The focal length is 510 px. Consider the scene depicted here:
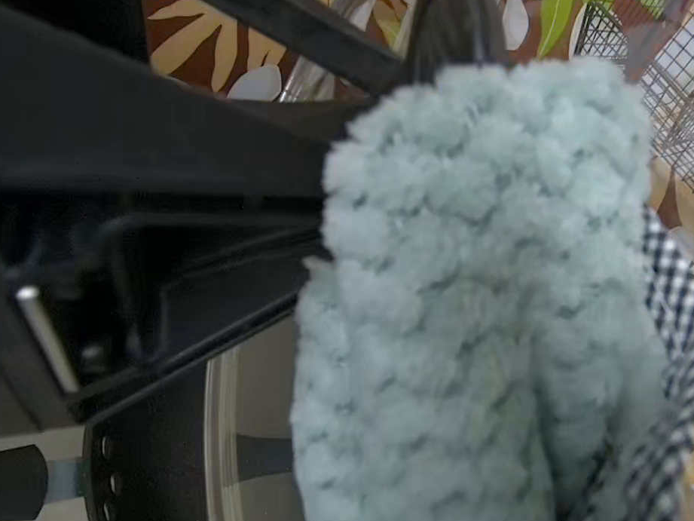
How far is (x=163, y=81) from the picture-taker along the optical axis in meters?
0.070

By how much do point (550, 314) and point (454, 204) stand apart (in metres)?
0.020

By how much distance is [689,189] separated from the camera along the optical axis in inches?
19.07

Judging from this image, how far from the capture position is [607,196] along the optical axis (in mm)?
65

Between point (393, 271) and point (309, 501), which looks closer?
point (393, 271)

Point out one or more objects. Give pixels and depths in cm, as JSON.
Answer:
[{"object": "cloth", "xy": [464, 323], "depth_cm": 6.6}]

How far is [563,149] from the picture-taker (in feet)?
0.216

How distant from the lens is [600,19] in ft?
1.721

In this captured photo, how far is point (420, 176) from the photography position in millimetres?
67

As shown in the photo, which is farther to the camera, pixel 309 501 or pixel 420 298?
pixel 309 501

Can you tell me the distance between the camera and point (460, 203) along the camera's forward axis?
6.6cm

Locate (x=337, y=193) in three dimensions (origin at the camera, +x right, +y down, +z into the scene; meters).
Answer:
(-0.001, -0.008, 0.071)

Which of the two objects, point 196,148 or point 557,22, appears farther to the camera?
point 557,22

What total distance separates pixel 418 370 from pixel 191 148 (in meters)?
0.038

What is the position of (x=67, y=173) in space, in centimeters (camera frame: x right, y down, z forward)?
(-2.7, -0.8, 6.1)

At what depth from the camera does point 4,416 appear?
9.2 centimetres

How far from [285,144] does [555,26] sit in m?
0.617

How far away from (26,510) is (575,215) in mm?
325
